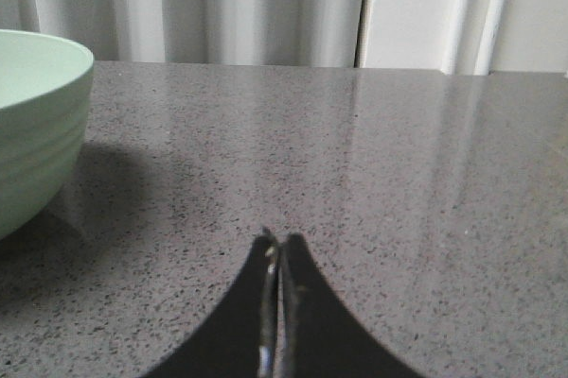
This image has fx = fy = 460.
> What's the along-axis gap between the gripper tips and the green bowl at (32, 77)?
Approximately 0.215 m.
> The green bowl — how much sideways and how much up or down to line up?
Left 0.164 m / up 0.000 m.
